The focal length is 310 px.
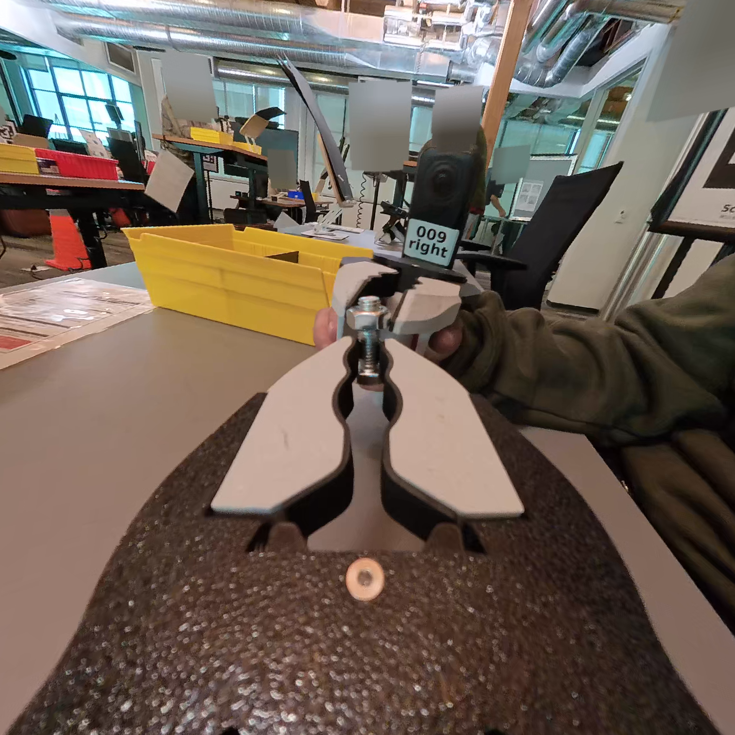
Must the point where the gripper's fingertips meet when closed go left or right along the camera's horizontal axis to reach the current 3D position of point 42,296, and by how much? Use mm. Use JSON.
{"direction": "left", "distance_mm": 452}

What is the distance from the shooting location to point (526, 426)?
319mm

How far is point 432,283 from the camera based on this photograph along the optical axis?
0.183 m

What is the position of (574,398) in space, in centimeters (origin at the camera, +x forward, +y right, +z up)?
(31.4, 21.0, -3.1)

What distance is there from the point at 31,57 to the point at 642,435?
8.978m

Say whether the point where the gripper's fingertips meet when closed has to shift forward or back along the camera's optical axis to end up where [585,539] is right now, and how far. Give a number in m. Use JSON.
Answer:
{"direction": "back", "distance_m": 0.085}

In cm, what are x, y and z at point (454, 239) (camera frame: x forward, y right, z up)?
(24.1, 6.8, 10.0)

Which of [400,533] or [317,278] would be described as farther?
[317,278]

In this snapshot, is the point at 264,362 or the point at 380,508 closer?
the point at 380,508

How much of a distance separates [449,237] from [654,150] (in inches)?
166.77

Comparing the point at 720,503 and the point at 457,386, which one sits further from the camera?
the point at 720,503

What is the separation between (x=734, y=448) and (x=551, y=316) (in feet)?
11.952

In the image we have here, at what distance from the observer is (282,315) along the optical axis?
390 millimetres

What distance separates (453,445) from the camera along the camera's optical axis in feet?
0.253

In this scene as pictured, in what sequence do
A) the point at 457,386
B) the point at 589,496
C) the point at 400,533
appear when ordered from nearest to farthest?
the point at 457,386 → the point at 400,533 → the point at 589,496

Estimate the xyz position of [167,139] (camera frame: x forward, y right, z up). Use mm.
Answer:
(2671, -1732, 1971)

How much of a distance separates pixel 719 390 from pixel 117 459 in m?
0.500

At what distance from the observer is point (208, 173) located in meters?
3.838

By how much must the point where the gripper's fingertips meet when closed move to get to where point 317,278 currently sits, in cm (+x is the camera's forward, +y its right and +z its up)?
(20.3, -5.6, 9.0)

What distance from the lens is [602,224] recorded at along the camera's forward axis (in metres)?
3.271

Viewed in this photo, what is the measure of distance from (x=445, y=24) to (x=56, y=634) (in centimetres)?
614.9

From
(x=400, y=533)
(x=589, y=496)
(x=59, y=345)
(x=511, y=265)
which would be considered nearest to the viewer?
(x=400, y=533)

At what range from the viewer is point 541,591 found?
0.048 metres

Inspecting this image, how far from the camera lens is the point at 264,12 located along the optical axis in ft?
14.011

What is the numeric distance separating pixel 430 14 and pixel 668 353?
19.164 ft

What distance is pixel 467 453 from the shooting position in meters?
0.075

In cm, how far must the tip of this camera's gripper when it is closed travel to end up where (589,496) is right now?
22.3
